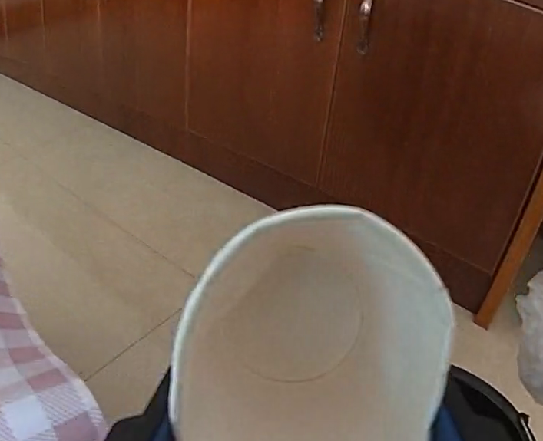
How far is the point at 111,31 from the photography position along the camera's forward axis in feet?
3.781

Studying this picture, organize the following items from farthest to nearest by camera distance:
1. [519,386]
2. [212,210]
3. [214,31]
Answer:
[212,210]
[214,31]
[519,386]

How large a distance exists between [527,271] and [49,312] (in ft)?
3.282

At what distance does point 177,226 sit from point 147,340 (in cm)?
31.3

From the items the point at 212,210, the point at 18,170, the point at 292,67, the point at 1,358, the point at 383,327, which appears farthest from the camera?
the point at 18,170

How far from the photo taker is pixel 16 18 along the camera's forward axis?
1.499 metres

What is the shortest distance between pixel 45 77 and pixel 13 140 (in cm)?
35.8

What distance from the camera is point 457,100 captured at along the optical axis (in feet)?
2.229

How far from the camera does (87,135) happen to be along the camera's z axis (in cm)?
131.2

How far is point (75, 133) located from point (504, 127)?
1161 mm

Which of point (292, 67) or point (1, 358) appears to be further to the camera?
point (292, 67)

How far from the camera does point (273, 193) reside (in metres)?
1.031

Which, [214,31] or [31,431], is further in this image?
[214,31]

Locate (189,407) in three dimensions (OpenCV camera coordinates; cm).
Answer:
(-1.8, 4.0, 9.5)

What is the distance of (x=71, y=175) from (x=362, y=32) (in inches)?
31.29

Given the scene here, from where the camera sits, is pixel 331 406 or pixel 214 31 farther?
pixel 214 31

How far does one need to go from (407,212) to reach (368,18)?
1.154 ft

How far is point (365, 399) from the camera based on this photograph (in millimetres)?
113

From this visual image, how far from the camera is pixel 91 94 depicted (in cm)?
134.7

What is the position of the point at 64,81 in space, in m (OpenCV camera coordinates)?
(-0.700, -0.475, 1.430)

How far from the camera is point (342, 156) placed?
2.843ft

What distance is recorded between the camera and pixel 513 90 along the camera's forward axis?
2.011 feet

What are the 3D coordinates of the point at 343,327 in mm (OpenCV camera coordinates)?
(20, 29, 125)
